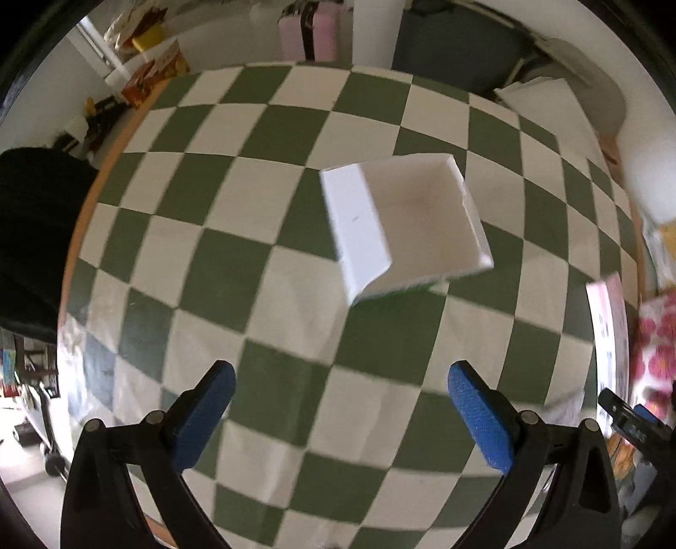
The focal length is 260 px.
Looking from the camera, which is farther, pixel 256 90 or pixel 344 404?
pixel 256 90

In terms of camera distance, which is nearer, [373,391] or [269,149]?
[373,391]

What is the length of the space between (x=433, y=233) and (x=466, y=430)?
17.6 centimetres

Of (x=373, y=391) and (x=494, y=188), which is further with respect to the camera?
(x=494, y=188)

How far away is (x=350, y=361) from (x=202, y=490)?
20.8cm

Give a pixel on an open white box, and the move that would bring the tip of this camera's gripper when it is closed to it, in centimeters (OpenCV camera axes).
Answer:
[405, 228], offset (5.6, -8.5, 8.0)

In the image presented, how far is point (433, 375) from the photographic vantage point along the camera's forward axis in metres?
0.189

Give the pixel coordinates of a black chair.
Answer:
[30, 236]

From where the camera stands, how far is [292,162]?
0.218 m

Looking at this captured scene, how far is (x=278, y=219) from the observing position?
8.23 inches

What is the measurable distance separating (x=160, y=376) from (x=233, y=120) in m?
0.277

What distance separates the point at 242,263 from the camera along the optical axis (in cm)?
20.4

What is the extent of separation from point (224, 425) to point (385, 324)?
0.529 feet

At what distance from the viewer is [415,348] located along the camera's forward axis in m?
0.193

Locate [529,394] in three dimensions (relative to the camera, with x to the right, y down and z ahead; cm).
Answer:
(18.2, 10.3, 18.3)

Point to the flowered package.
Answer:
[657, 338]

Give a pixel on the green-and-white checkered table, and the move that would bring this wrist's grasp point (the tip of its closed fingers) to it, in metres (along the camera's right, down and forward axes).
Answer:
(270, 236), offset (-0.057, -0.077, 0.077)

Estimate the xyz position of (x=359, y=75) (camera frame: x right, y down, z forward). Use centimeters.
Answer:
(2.4, -25.8, 23.8)

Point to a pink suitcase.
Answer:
[312, 30]

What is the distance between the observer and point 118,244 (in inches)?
8.23

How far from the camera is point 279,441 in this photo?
0.598 ft

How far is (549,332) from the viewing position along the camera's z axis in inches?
7.54
